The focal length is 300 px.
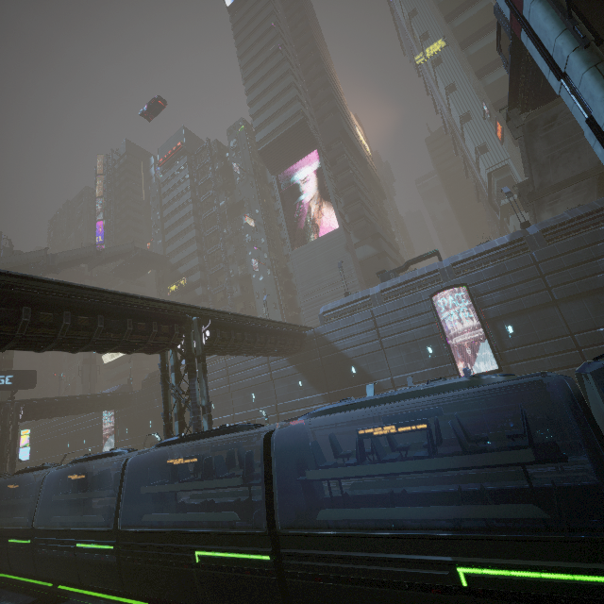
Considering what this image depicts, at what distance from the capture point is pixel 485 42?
4172 centimetres

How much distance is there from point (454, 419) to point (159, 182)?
248ft

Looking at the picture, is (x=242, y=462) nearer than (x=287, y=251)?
Yes

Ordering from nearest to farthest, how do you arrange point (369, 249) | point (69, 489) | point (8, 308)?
point (8, 308) < point (69, 489) < point (369, 249)

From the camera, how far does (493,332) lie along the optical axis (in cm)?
2159

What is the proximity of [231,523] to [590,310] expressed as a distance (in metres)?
23.5

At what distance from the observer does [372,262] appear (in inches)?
1683

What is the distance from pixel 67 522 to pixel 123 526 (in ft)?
23.2

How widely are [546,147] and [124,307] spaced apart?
29969mm

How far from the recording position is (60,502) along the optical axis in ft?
57.0

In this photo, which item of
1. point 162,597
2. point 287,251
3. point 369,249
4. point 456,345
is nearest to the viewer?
point 162,597

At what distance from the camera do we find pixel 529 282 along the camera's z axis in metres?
20.8

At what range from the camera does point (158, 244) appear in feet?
218

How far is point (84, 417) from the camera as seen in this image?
4938 centimetres

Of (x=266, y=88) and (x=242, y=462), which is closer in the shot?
(x=242, y=462)

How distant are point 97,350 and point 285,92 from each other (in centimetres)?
4973

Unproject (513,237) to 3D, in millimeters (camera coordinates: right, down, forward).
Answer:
(15632, -4770, 22281)

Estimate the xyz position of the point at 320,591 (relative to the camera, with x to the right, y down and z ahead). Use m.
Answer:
(0.48, 7.48, 7.81)

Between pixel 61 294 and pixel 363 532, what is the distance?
1434 cm

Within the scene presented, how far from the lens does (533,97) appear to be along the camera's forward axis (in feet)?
61.8

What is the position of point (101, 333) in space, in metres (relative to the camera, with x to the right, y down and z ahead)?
(-9.39, 1.48, 14.14)

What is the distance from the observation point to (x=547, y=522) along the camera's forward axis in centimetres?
698

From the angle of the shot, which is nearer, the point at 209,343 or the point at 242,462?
the point at 242,462
